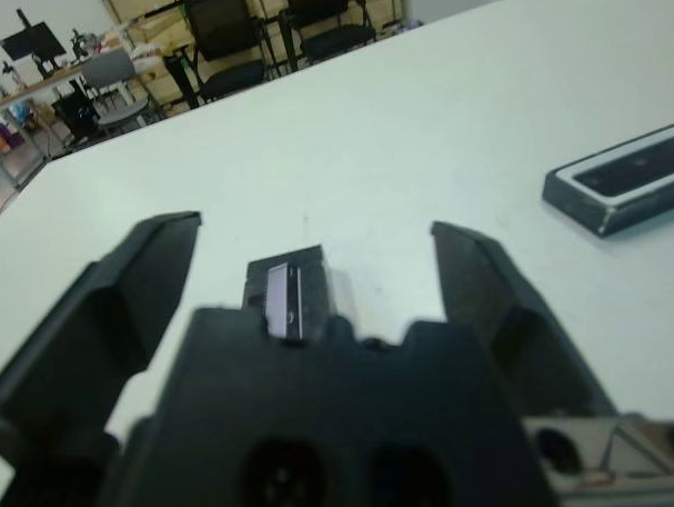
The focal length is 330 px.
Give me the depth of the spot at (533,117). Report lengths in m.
0.328 metres.

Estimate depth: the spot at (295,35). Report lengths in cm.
267.0 centimetres.

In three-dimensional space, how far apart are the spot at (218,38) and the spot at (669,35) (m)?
I get 2.961 metres.

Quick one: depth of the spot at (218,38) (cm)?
The spot at (218,38) sits about 257.5 centimetres away.

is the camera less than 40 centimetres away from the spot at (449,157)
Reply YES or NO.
YES.

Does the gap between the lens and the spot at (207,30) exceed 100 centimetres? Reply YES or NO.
YES.

